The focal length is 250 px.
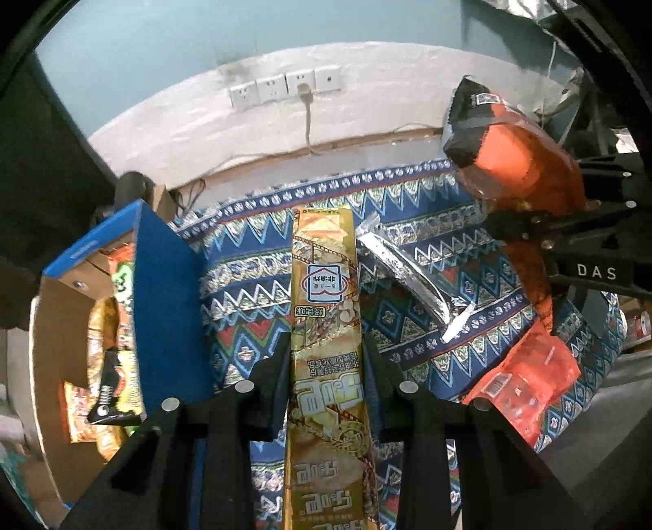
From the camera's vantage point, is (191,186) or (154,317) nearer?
(154,317)

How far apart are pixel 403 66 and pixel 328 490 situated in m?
0.934

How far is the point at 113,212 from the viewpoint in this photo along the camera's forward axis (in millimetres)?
547

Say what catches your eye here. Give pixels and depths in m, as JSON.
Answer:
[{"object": "long golden snack pack", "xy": [324, 326], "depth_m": 0.112}]

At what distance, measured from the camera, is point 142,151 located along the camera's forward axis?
589 mm

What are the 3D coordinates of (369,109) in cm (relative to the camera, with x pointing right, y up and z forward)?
(15.5, 56.9, 71.7)

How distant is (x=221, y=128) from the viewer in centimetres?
64.5

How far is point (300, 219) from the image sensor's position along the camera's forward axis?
0.472ft

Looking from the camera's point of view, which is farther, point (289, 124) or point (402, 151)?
point (402, 151)

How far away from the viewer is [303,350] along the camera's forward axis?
105mm

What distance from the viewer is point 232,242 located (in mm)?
259

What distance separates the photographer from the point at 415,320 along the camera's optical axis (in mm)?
242

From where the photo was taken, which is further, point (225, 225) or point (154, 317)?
point (225, 225)

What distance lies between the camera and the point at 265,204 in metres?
0.277

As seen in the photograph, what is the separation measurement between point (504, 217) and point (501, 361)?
0.192 meters

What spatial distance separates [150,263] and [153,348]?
70 mm

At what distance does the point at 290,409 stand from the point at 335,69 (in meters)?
0.810

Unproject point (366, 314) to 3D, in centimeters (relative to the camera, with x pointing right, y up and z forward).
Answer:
(4.2, -3.9, 24.4)
